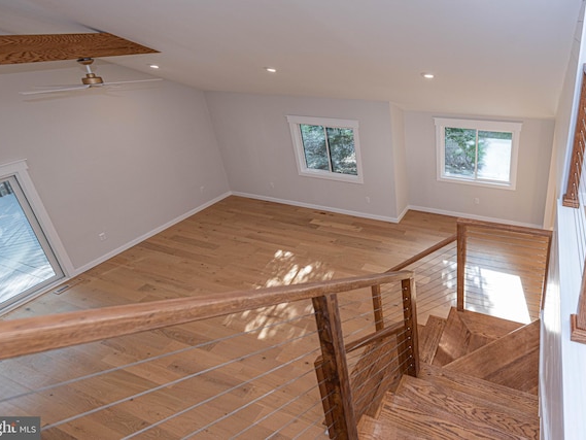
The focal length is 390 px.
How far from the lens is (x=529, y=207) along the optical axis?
5.68 metres

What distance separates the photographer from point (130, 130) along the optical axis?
6298 mm

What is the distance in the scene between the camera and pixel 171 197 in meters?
7.11

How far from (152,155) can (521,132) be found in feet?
18.8

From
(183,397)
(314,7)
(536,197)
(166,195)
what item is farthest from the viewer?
(166,195)

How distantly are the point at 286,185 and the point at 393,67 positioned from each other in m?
3.86

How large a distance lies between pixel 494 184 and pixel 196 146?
523cm

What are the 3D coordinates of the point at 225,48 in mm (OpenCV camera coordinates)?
(-714, -1801, 4093)

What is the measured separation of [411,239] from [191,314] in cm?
546

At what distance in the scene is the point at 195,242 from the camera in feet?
21.4

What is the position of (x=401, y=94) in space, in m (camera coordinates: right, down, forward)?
(1.40, -1.62, 4.98)

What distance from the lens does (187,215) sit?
24.4 ft

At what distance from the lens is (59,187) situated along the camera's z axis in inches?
219

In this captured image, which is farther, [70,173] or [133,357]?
[70,173]

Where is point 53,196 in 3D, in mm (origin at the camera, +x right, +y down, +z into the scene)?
(-3378, -334, 5512)

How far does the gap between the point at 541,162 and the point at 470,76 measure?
2416 millimetres

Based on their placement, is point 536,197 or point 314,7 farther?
point 536,197

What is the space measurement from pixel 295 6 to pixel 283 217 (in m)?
4.52

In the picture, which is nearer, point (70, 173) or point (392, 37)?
point (392, 37)

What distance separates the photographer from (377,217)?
661 cm

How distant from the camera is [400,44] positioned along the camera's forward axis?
3.15 meters

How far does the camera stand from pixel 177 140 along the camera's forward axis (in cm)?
707

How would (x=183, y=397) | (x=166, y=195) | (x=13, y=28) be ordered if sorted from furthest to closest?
(x=166, y=195), (x=13, y=28), (x=183, y=397)
